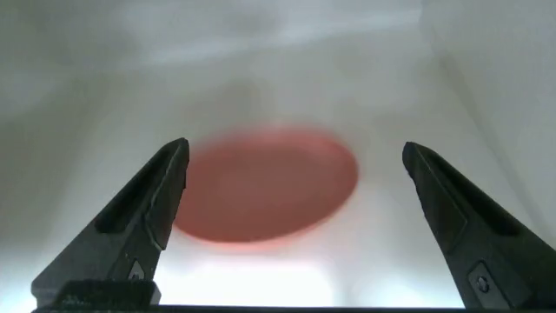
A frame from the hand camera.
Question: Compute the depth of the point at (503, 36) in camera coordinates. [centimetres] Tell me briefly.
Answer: Around 23.3 cm.

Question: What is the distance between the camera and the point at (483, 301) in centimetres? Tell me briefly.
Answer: It's 7.4 cm away.

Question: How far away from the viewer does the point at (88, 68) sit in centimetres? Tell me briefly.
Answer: About 56.4 cm from the camera.

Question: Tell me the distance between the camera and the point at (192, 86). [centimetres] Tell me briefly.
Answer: I'd say 46.0 cm.

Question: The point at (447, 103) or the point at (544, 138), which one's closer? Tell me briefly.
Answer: The point at (544, 138).

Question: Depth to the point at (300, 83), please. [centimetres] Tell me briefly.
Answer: Maybe 39.9 cm.

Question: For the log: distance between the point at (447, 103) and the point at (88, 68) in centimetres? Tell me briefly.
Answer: About 63.2 cm apart.

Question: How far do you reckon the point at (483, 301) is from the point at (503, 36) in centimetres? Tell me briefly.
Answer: About 25.1 cm, straight-line.

